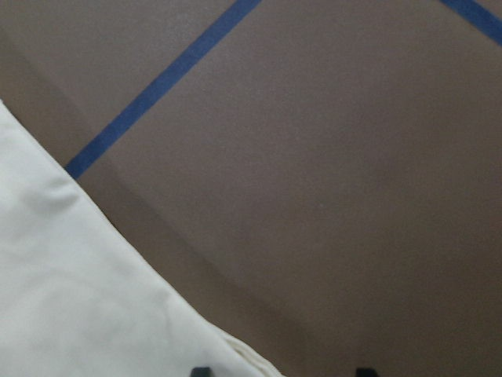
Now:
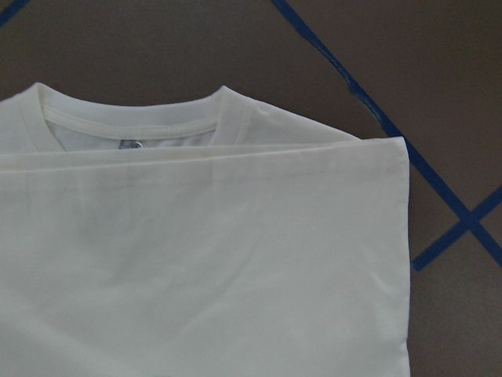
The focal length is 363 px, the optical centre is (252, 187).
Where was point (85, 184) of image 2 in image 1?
out of view
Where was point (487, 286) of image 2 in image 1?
out of view
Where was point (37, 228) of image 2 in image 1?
out of view
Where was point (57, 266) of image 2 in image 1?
out of view
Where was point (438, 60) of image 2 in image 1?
out of view
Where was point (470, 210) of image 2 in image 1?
out of view
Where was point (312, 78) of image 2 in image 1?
out of view
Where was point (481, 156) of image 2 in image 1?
out of view
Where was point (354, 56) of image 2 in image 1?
out of view
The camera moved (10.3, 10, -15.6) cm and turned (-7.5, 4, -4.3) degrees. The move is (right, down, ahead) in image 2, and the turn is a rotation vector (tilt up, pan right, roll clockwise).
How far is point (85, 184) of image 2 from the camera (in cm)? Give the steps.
Same point in image 1: out of view, so can't triangulate
Depth by eye ≈ 30.4 cm
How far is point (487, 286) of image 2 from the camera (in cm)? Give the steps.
Same point in image 1: out of view, so can't triangulate
Depth by eye ≈ 29.1 cm
